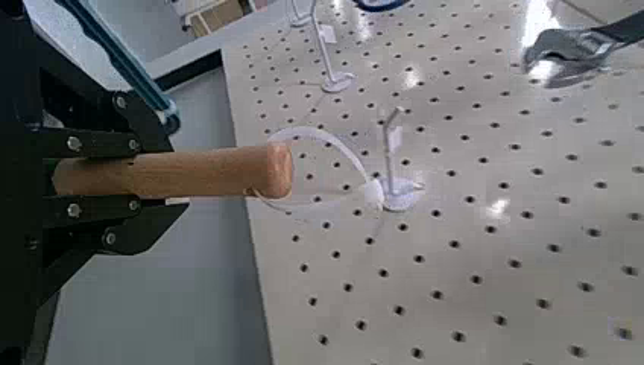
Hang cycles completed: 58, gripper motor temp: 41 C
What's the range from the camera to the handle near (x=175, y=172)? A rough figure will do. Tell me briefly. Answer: About 11 cm from the camera.
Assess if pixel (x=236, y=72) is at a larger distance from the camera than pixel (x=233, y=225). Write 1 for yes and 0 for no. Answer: 1
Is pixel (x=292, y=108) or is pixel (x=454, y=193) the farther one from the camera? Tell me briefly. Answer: Pixel (x=292, y=108) is more distant.
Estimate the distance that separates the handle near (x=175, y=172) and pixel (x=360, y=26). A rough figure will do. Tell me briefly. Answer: It's about 41 cm.
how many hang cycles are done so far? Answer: 58 hang cycles have been completed.
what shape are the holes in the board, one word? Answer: Round
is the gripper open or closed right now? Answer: Closed on a wooden piece
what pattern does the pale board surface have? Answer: It has a regular grid of small dark holes.
